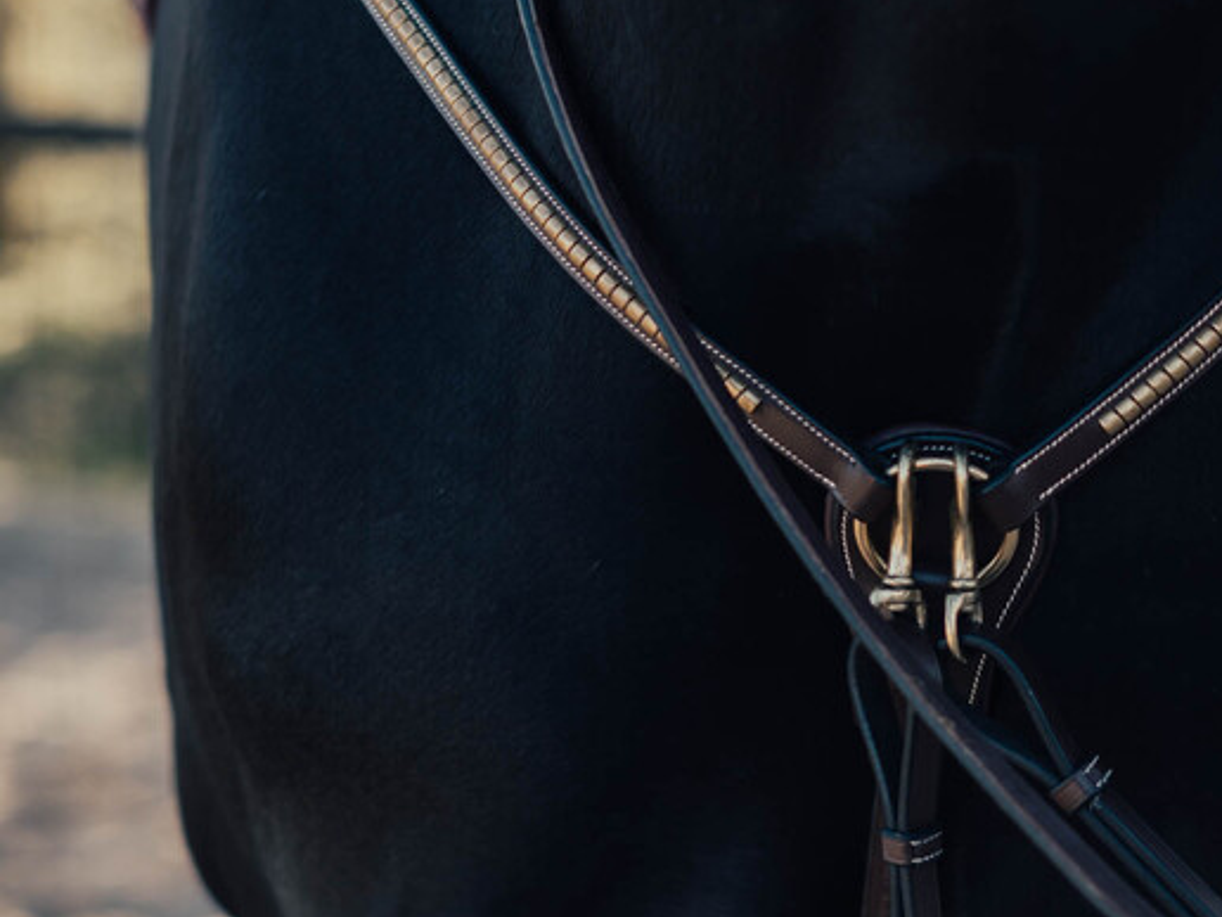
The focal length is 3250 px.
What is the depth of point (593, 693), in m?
1.016
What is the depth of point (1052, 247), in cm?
96.7
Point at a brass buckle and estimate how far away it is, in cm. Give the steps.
Location: (960, 548)
Edges: (934, 451), (955, 662)
Span in the image = sqrt((955 - 934)**2 + (662 - 451)**2) = 212 px
Real span ~ 6.4 cm
Distance = focal length * real span / span in the image = 3250 * 6.4 / 212 = 98.1 cm
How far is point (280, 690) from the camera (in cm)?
107.1
